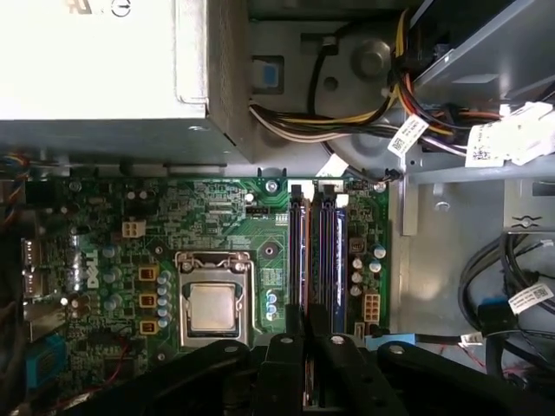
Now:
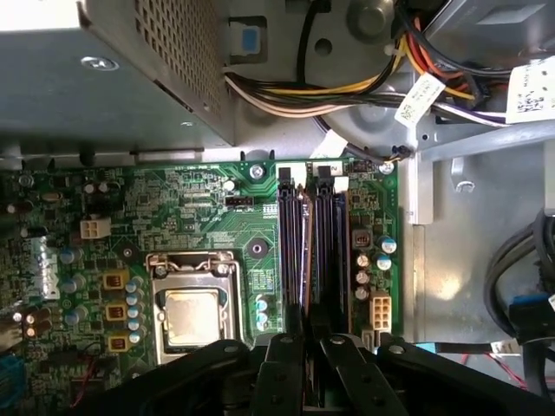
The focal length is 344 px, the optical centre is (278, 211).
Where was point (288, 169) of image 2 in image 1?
[299, 186]
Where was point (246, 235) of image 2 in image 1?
[260, 239]
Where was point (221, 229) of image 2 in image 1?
[239, 233]
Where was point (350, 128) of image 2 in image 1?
[351, 152]
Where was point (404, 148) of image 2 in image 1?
[395, 171]
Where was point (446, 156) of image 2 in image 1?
[428, 181]
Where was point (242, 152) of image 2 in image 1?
[259, 169]
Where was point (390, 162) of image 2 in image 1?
[383, 182]
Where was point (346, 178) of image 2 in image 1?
[346, 196]
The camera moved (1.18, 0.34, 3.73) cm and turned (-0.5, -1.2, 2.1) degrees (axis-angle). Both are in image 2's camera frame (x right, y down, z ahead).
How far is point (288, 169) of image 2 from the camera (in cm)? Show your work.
Same point in image 1: (299, 186)
Lens distortion: small
Corrected for the turn = (299, 186) rotated by (0.5, 1.2, -2.1) degrees = (305, 182)
Parallax in x = 305 - 288 = 17 px
Pixels from centre = 305 - 278 = 27 px
Depth = (focal length * move right - pixels from centre * move ahead) / parallax = (344 * 1.18 - 27 * 3.73) / 17 = (405.92 - 100.71) / 17 = 305.21 / 17 = 18.0 cm
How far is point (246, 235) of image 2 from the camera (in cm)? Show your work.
Same point in image 1: (260, 239)
Lens distortion: small
Corrected for the turn = (260, 239) rotated by (0.5, 1.2, -2.1) degrees = (268, 236)
Parallax in x = 268 - 246 = 22 px
Pixels from centre = 268 - 278 = -10 px
Depth = (focal length * move right - pixels from centre * move ahead) / parallax = (344 * 1.18 - (-10) * 3.73) / 22 = (405.92 - (-37.3)) / 22 = 443.22 / 22 = 20.1 cm
